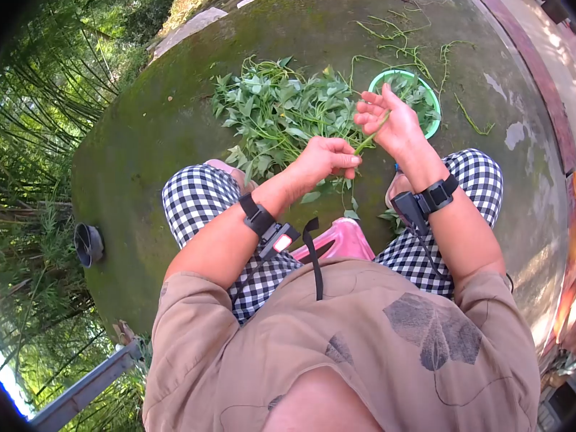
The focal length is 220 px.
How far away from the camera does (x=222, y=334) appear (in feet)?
0.701

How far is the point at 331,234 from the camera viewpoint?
68.1 centimetres

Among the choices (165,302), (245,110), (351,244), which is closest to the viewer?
(165,302)

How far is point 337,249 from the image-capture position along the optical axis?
56.4 cm

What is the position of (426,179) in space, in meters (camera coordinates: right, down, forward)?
(0.196, -0.053, 0.270)

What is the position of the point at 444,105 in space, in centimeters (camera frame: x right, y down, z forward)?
(66.3, -48.0, 68.6)

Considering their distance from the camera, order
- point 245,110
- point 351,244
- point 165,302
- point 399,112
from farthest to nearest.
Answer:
point 245,110 → point 351,244 → point 399,112 → point 165,302

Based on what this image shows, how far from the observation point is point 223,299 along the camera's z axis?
0.297 metres

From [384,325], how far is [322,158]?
9.72 inches

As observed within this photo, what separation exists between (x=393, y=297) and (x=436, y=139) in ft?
2.545

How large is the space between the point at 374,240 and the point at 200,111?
0.933 m

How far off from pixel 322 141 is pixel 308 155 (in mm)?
35

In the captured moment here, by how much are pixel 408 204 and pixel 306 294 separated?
0.196 meters

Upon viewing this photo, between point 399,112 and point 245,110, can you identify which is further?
point 245,110

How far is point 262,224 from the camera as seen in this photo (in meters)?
0.323

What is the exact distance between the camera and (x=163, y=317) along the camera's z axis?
0.220m

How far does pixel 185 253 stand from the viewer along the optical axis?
11.94 inches

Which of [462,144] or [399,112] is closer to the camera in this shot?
[399,112]

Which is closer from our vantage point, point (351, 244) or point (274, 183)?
point (274, 183)

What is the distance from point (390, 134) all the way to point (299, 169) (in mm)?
154

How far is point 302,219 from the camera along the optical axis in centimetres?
83.2

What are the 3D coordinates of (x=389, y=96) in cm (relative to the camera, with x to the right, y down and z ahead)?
(16.3, -19.5, 29.6)

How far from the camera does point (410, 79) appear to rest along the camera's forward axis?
63.8 cm
